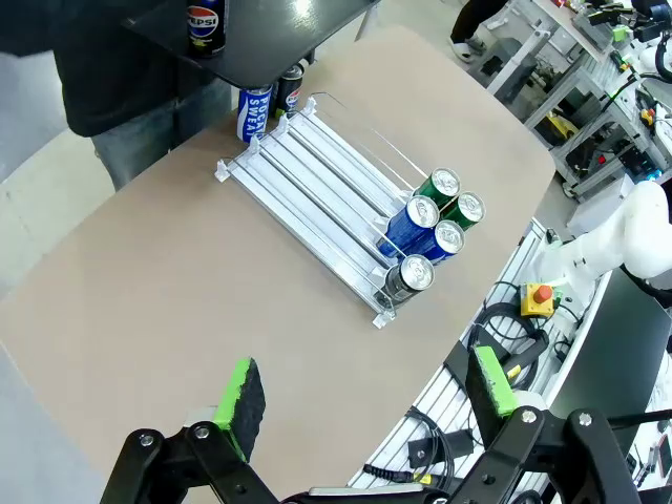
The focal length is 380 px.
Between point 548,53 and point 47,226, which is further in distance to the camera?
point 548,53

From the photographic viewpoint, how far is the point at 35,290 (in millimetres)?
476

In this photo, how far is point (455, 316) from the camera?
0.658 metres

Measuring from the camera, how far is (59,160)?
1398 millimetres

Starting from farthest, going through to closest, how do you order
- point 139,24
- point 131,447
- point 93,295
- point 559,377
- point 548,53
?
point 548,53 > point 559,377 > point 93,295 > point 139,24 > point 131,447

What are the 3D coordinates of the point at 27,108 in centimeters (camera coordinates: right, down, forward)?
(-162.5, -78.6, 141.8)

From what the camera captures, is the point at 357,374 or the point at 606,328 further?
the point at 606,328

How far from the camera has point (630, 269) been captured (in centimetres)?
62.7

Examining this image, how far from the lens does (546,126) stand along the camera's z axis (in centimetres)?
215.5

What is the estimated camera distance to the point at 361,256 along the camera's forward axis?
63.8 cm

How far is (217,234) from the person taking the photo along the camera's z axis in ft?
1.938

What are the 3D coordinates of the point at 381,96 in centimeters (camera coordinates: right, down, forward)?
(10.3, -35.8, 78.9)

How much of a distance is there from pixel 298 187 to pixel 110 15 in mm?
422

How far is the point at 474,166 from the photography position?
0.794m

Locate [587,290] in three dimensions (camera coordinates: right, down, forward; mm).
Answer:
(640, 84, 817)

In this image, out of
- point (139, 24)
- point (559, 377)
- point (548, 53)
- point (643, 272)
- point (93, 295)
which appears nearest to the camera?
point (139, 24)

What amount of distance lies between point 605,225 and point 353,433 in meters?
0.717

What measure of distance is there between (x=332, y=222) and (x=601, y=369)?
2.709 ft

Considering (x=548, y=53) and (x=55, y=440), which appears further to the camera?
(x=548, y=53)

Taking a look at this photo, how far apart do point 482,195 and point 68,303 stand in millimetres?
812

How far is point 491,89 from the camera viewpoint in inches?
74.37

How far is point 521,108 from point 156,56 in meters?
2.562

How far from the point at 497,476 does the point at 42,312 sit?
64.0 centimetres
